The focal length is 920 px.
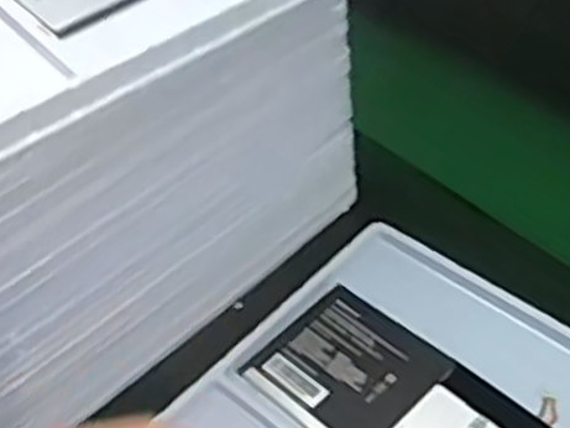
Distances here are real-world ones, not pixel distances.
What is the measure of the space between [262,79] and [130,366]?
19.5 centimetres

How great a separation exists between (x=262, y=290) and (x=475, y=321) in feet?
0.465

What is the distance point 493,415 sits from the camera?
20.92 inches

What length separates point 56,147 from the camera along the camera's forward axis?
0.445 m

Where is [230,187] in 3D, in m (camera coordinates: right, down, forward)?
(-0.033, -0.016, 0.554)

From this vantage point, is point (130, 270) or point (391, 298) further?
point (391, 298)

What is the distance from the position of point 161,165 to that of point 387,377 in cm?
18.5

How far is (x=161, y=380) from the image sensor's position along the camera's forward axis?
1.924ft

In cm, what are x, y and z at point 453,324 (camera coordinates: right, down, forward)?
(10.4, 6.8, 57.6)

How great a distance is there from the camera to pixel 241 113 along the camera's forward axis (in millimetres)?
530

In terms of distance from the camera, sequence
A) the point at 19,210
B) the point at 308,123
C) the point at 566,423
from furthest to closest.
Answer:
the point at 308,123, the point at 566,423, the point at 19,210

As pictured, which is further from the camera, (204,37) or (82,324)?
(82,324)

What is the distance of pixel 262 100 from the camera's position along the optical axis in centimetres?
53.7

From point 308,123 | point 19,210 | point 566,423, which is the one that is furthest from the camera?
point 308,123

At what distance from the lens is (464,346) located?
1.855ft

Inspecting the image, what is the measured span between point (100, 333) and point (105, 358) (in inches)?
0.85

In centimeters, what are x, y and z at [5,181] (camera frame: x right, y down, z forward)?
(-13.3, -1.6, 43.5)

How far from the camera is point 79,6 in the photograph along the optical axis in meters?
0.494

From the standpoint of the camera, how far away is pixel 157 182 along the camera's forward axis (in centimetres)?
50.7

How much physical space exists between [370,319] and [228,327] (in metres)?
0.094

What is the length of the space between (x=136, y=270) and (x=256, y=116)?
113 millimetres

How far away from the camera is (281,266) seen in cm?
62.9
